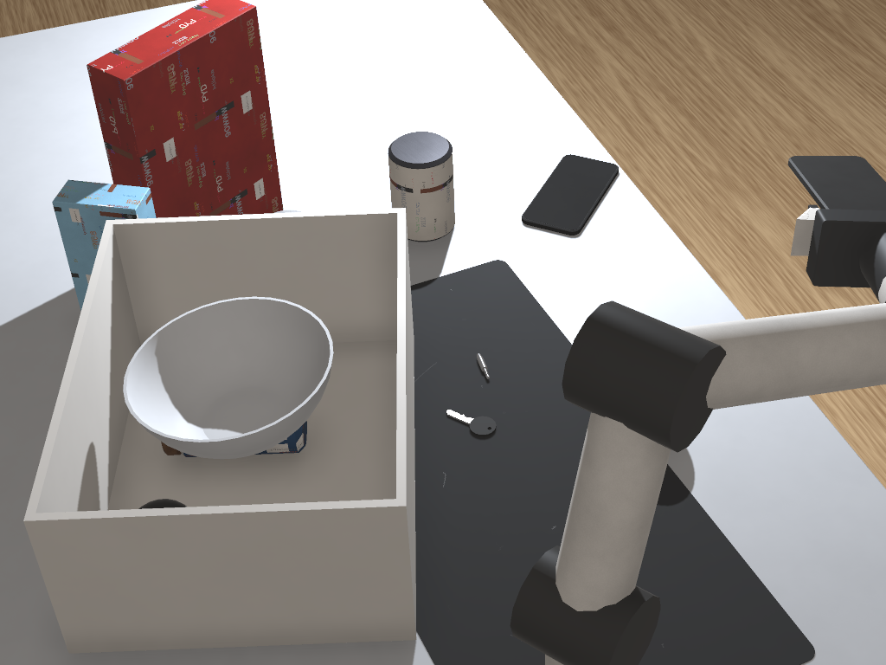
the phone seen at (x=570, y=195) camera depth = 168 cm
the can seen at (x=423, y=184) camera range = 158 cm
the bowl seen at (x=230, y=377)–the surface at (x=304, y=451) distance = 10 cm
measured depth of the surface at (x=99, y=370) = 131 cm
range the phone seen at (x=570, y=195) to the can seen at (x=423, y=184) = 21 cm
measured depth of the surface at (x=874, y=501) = 130 cm
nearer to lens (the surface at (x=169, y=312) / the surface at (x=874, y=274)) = The surface at (x=874, y=274)
